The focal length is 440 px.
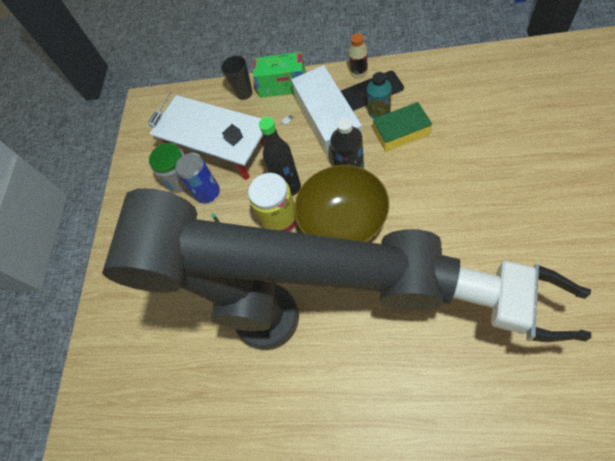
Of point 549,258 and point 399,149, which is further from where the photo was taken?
point 399,149

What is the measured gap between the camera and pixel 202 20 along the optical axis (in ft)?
8.380

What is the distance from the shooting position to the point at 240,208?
1.041 meters

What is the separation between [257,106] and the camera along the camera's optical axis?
1.171 m

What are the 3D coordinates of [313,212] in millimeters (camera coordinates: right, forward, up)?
(13, 986, 40)

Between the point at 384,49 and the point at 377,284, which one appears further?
the point at 384,49

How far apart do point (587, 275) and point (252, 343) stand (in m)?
0.650

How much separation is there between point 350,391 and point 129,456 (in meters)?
0.441

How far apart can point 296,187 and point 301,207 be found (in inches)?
2.83

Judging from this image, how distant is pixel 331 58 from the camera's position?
226.3 centimetres

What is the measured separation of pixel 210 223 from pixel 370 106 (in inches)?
24.16

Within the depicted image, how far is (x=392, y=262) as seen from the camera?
0.695 meters

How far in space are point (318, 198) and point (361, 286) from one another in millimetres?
347

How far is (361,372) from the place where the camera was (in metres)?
0.841

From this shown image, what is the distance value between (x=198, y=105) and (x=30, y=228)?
4.124 ft

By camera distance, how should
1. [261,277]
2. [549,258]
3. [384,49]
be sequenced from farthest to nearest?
[384,49] → [549,258] → [261,277]

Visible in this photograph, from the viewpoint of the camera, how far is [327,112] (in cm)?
103.6

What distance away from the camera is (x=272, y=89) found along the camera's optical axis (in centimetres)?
115.4

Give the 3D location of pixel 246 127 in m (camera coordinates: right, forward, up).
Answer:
(-0.143, 1.034, 0.241)

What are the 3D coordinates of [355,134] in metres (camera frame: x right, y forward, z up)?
(0.099, 0.925, 0.199)

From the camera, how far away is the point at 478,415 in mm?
782

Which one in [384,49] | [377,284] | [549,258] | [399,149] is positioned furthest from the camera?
[384,49]

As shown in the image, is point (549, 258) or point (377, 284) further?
point (549, 258)
